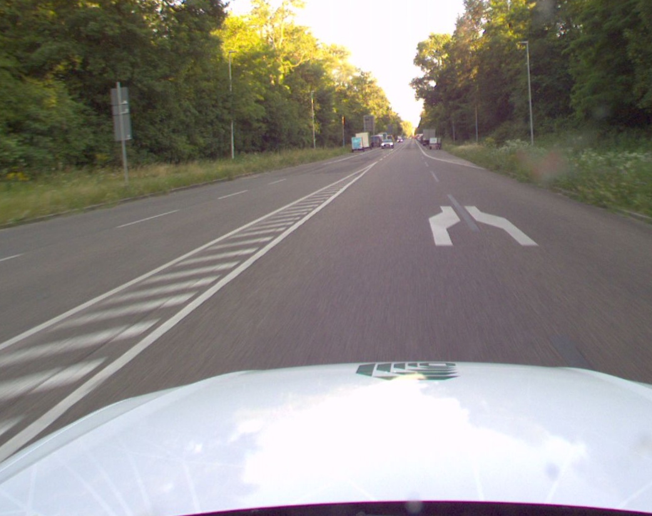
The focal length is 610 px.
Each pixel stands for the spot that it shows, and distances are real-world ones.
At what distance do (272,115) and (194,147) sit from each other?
51.2 feet

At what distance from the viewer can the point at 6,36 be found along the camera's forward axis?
29.2 meters

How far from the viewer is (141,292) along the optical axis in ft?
23.1

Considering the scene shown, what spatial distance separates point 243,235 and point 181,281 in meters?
3.41

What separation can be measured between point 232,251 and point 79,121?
24.2 meters

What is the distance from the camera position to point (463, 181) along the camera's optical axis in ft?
71.4

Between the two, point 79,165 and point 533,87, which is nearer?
point 79,165

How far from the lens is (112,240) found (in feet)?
38.6

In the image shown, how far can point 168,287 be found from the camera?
710cm

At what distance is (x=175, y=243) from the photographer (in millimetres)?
10575

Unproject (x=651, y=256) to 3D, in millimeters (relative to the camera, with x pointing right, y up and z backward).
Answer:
(4324, -5, -7755)

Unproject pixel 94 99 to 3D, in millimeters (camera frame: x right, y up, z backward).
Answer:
(-11457, 7874, -30950)

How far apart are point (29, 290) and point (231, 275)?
2.35 m

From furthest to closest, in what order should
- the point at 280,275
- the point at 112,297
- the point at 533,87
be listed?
the point at 533,87
the point at 280,275
the point at 112,297

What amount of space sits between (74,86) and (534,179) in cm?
2237

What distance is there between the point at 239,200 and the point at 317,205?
4351mm

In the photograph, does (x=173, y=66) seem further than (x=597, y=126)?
Yes

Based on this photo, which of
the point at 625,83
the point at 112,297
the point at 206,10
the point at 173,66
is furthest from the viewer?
the point at 173,66

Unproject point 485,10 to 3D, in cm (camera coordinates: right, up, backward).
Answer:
(1850, 2788, -6483)

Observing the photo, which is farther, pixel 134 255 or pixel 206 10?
pixel 206 10

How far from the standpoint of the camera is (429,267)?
7.47 metres

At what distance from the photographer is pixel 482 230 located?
10241mm

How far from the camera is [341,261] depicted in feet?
27.1
